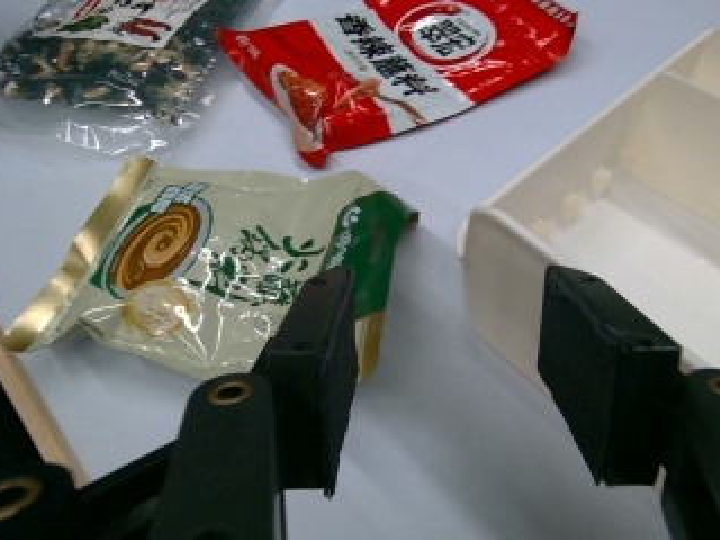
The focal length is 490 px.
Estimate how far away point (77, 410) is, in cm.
21.0
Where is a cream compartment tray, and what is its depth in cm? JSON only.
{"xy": [707, 196], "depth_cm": 23.8}
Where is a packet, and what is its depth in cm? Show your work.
Position in the image: (370, 73)
Endpoints: (267, 98), (572, 37)
Size in the image = √((572 − 267)² + (98 − 37)²) = 311 px
Real size ≈ 20.6 cm
Distance from the camera = focal length × real size ÷ size in the image = 490 × 20.6 ÷ 311 = 32.5 cm
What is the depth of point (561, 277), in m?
0.093
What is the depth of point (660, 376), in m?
0.070
